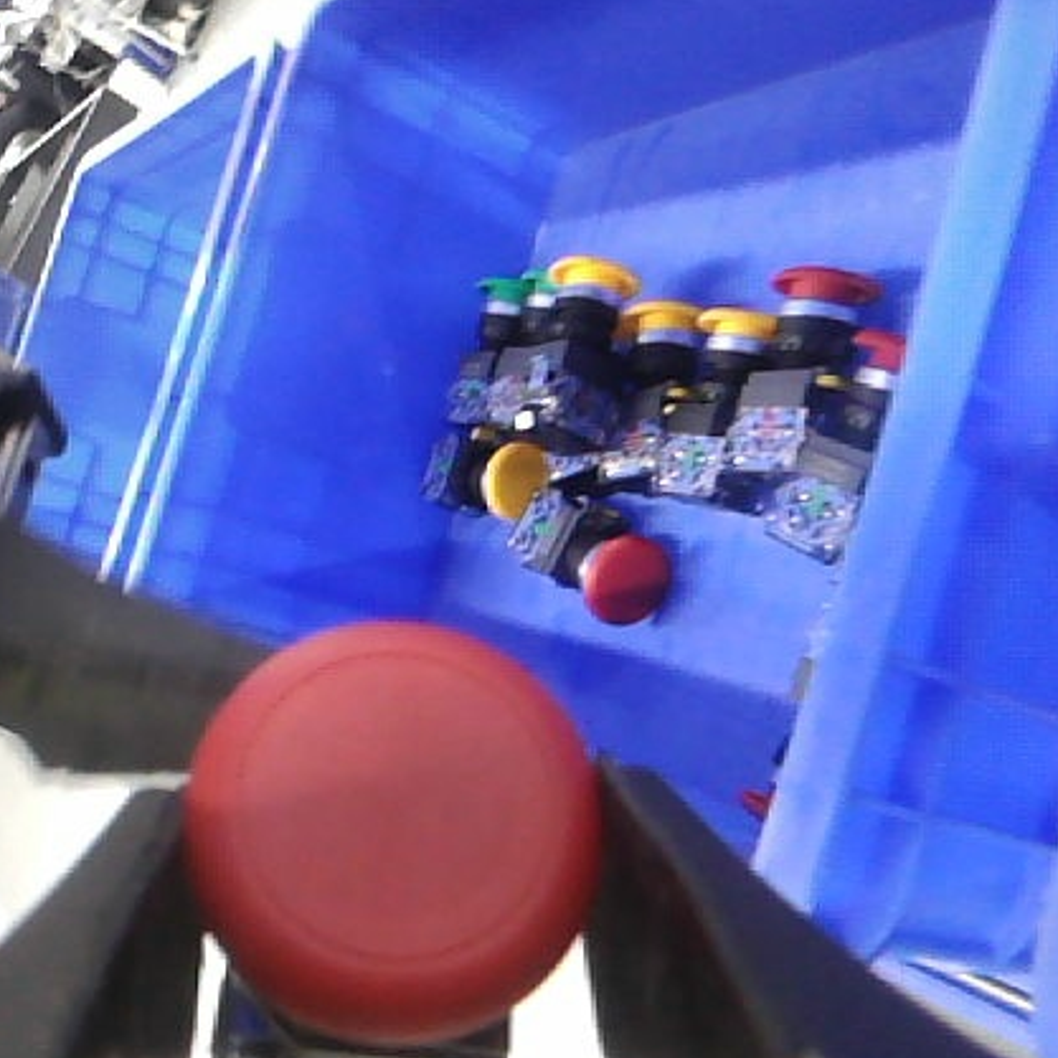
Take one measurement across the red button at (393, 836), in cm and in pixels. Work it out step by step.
Actual span: about 3.7 cm
Edge pixels: (393, 625), (393, 1044)
Apparent span = 1044 - 625 = 419 px
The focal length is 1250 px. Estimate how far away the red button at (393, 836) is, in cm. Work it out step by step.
Depth = focal length * actual span / apparent span = 1250 * 3.7 / 419 = 11.0 cm
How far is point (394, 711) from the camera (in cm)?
11.5
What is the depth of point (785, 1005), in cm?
7.5
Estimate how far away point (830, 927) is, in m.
0.225
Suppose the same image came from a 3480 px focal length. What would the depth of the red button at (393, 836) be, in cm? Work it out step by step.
Depth = focal length * actual span / apparent span = 3480 * 3.7 / 419 = 30.7 cm
